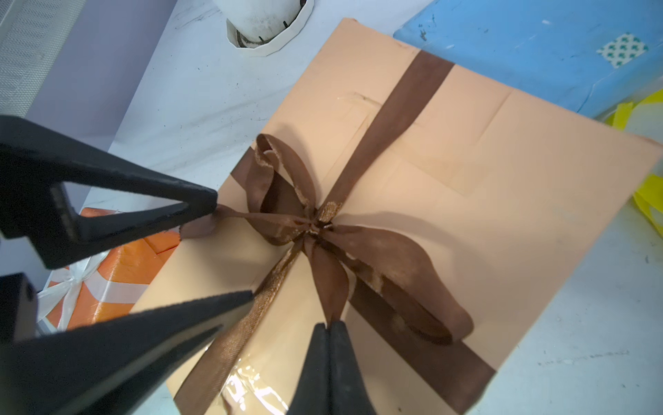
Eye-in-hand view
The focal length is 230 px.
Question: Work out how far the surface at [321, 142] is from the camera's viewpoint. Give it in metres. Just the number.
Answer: 0.132

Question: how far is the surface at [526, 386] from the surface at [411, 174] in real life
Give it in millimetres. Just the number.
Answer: 192

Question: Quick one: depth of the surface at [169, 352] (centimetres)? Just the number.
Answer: 8.5

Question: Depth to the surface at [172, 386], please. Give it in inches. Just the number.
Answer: 5.2

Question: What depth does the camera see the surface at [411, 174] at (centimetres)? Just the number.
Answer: 11.2

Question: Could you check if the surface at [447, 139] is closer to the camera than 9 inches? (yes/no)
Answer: yes

